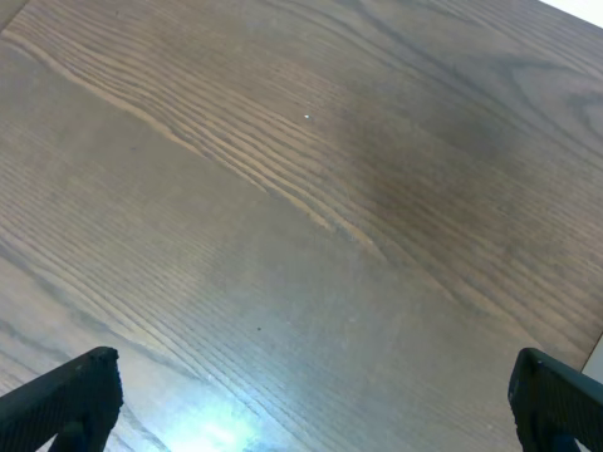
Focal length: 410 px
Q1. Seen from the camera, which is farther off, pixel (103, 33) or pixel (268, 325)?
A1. pixel (103, 33)

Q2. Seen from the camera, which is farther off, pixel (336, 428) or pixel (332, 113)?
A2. pixel (332, 113)

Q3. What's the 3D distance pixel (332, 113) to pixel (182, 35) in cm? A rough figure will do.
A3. 20

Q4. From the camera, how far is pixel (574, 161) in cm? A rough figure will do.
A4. 41

